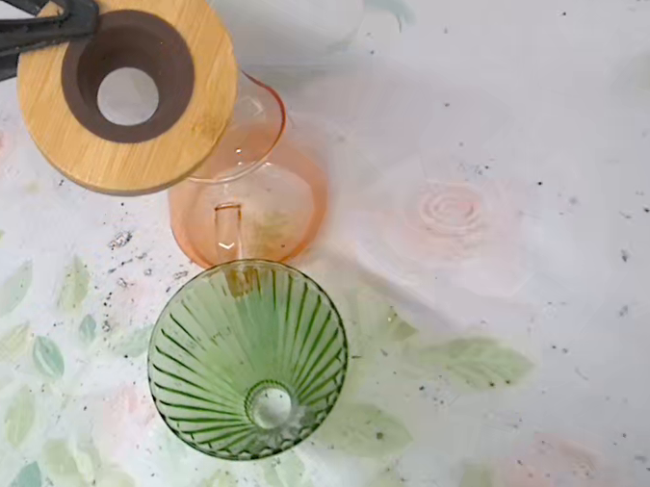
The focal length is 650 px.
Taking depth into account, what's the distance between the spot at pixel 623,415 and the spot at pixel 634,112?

Roughly 18.0cm

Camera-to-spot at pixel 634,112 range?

Roughly 46.0cm

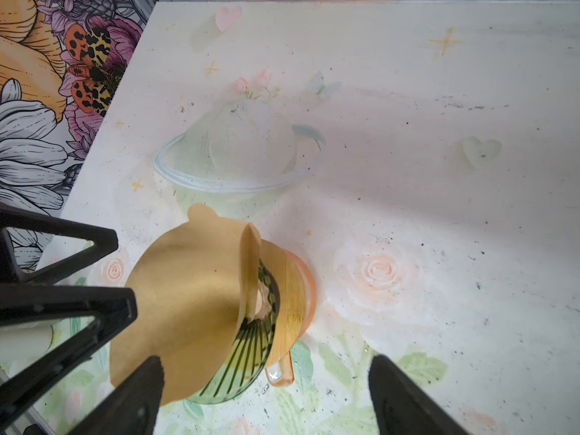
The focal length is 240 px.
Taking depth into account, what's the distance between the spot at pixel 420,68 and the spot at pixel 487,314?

Roughly 26.7cm

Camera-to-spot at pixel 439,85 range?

Roughly 31.2cm

